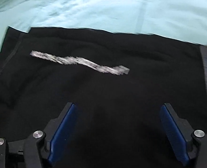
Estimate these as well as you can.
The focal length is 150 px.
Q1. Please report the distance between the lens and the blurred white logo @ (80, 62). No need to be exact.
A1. roughly 202 mm

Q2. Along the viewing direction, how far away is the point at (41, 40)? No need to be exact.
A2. roughly 245 mm

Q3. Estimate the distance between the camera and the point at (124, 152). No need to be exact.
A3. roughly 133 mm

